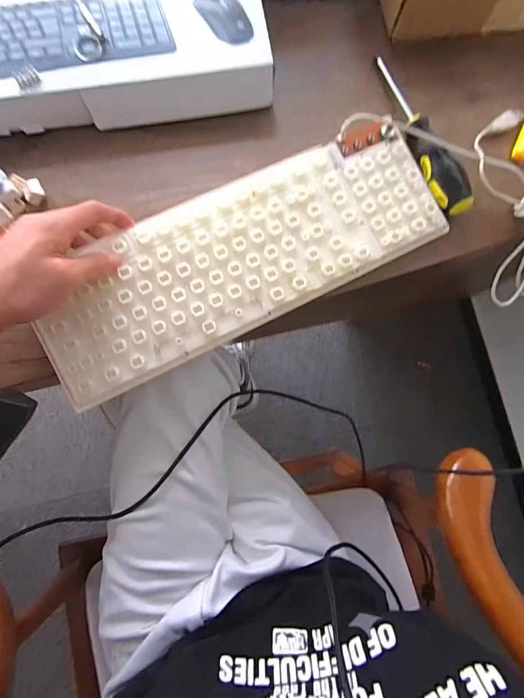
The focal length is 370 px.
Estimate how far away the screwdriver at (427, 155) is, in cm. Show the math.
Opposite edges: (380, 56), (459, 215)
Physical span across the view ≈ 18.4 cm
Apparent span = √((459 - 380)² + (215 - 56)²) = 178 px
Depth = focal length × physical span / apparent span = 370 × 18.4 / 178 = 38.2 cm
